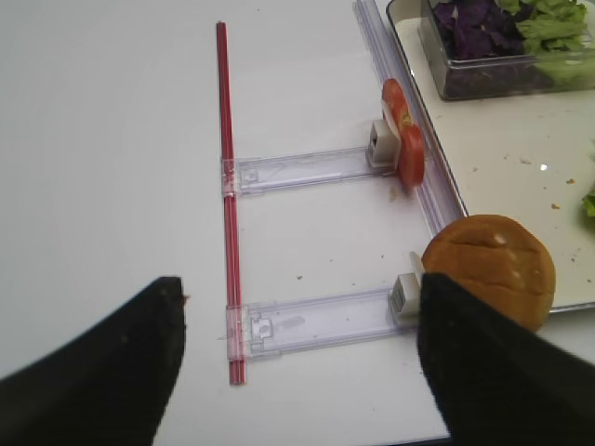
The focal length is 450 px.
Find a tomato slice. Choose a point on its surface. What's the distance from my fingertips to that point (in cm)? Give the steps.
Where the fingertips would meet: at (302, 305), depth: about 12.1 cm
Tomato slice: at (412, 163), depth: about 34.9 cm
Forward = object depth - fingertip depth = 34.9 - 12.1 = 22.8 cm
Right of the fingertips: about 8.6 cm
Down from the fingertips: about -5.7 cm
Straight-line distance = sqrt(forward^2 + right^2 + down^2) = sqrt(22.8^2 + 8.6^2 + (-5.7)^2) = 25.0 cm
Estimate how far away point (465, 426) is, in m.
0.09
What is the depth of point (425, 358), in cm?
11.5
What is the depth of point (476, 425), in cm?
8.8
